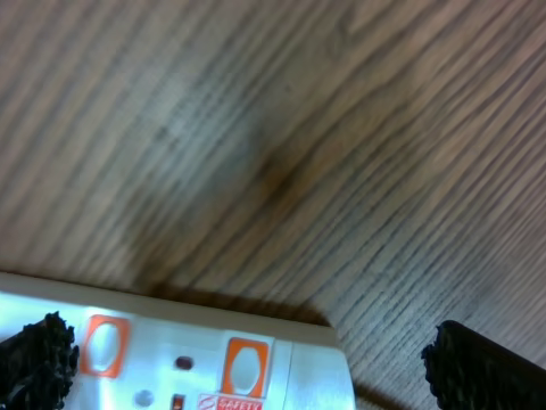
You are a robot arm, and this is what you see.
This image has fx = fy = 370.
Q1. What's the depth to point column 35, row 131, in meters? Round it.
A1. approx. 0.14 m

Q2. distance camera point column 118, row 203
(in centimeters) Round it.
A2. approx. 15 cm

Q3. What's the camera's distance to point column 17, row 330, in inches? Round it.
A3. approx. 5 in

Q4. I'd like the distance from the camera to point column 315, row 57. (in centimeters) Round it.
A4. approx. 14 cm

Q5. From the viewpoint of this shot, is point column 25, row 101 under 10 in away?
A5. yes

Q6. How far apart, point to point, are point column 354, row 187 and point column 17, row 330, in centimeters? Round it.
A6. approx. 14 cm

